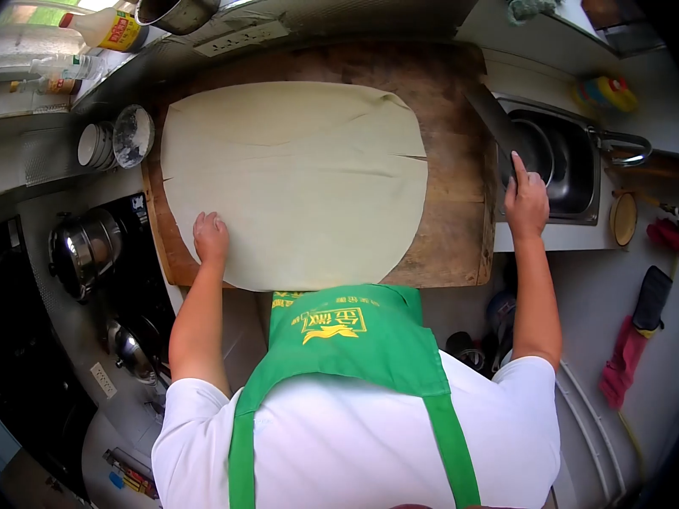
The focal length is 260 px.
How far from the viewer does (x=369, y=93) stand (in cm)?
48.2

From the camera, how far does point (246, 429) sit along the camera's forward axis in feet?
0.641

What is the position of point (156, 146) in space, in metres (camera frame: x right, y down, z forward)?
(-0.527, -0.317, 0.575)

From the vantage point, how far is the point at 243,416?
8.31 inches

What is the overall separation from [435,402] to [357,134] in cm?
49.9

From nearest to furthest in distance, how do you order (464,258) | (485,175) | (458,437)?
(458,437)
(485,175)
(464,258)

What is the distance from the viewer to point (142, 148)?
56.2cm

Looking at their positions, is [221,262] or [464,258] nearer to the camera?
[221,262]

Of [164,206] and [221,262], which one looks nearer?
[221,262]

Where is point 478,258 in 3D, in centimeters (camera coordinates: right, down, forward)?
(35.5, 1.2, 60.2)

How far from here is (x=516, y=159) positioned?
38.8cm

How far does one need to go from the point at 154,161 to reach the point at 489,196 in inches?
36.00

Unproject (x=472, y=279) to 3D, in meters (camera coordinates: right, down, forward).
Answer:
(0.348, 0.065, 0.617)

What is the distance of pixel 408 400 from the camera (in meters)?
0.216

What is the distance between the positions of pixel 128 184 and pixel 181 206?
1.114ft

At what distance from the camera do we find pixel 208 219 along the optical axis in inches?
22.96

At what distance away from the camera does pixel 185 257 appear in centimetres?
70.5

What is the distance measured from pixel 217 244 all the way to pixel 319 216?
0.778ft

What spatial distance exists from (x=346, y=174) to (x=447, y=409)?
18.58 inches

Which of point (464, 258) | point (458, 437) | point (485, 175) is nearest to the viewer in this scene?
point (458, 437)

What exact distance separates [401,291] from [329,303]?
211mm

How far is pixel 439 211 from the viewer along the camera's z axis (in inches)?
22.38
